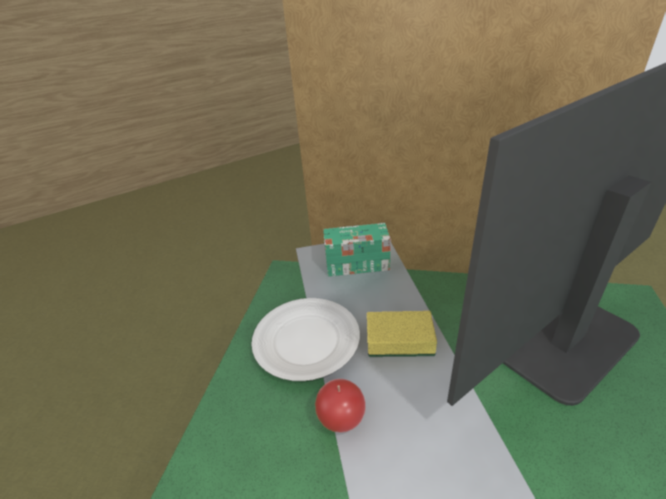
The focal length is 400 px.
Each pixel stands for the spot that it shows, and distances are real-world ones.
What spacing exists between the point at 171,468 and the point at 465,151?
0.885 m

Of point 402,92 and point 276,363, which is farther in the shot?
point 402,92

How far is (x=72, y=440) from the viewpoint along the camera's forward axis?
1.523 meters

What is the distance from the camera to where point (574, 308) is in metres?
0.576

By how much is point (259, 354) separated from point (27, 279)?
2.407 meters

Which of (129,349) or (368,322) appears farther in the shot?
(129,349)

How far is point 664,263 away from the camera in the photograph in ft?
6.922

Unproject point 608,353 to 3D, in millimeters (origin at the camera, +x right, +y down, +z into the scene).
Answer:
(418, 158, 612)

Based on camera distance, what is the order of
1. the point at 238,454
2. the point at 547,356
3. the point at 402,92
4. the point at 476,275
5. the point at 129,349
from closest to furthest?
the point at 476,275
the point at 238,454
the point at 547,356
the point at 402,92
the point at 129,349

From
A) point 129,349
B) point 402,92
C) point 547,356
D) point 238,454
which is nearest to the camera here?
point 238,454

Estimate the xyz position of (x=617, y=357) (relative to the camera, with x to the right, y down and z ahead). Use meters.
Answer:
(0.426, 0.162, 0.606)

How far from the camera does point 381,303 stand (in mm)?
747

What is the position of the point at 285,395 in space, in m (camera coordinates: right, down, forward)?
(-0.071, 0.218, 0.602)

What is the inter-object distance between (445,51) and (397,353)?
0.654 m

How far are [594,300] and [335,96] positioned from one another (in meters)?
0.701

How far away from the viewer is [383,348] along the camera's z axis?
633 mm

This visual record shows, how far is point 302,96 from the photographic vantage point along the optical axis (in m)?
0.989

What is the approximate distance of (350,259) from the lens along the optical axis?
31.37 inches

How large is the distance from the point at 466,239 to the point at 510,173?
845 mm

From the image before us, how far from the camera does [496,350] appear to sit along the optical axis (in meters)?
0.496

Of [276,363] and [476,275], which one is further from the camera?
[276,363]

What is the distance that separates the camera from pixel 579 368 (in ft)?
1.948

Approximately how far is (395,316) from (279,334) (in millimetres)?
201
